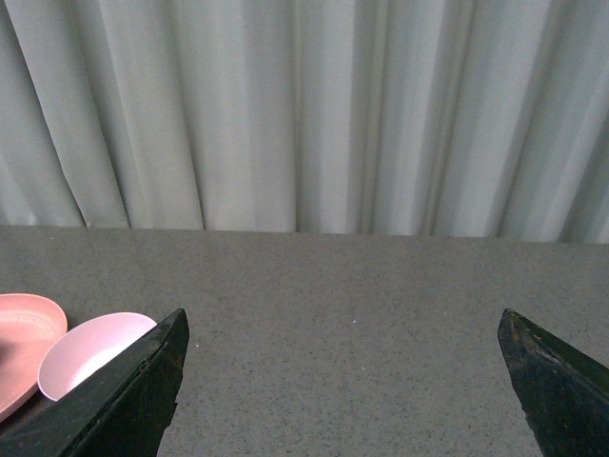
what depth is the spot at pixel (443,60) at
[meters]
0.562 meters.

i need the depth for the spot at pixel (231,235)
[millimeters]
703 millimeters.

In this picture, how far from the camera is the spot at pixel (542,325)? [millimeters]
500 millimeters.

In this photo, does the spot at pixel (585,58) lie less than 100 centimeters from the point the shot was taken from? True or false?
True.

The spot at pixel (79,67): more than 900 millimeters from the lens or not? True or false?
False.

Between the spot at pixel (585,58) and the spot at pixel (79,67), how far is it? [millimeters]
759 millimeters.

